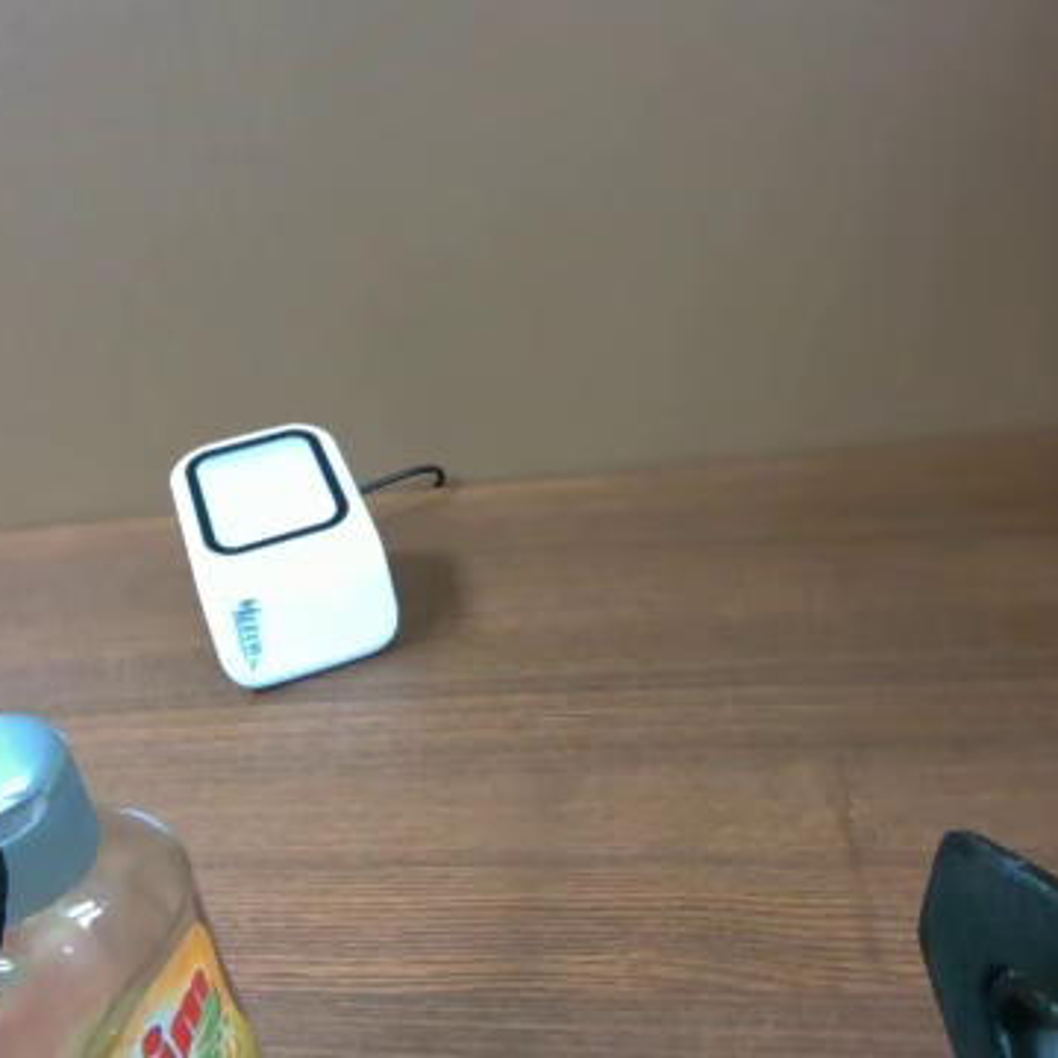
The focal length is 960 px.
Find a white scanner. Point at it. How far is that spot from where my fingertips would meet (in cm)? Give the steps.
Where the fingertips would meet: at (461, 876), depth ≈ 9.5 cm
White scanner: at (286, 553), depth ≈ 45.1 cm
Forward = object depth - fingertip depth = 45.1 - 9.5 = 35.6 cm
Right of the fingertips ≈ -8.3 cm
Down from the fingertips ≈ -2.2 cm
Distance = sqrt(forward^2 + right^2 + down^2) = sqrt(35.6^2 + (-8.3)^2 + (-2.2)^2) = 36.6 cm
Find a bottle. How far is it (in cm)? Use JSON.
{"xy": [110, 985], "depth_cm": 16.9}
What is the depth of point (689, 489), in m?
0.577
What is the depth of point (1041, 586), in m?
0.435
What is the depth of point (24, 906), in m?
0.161
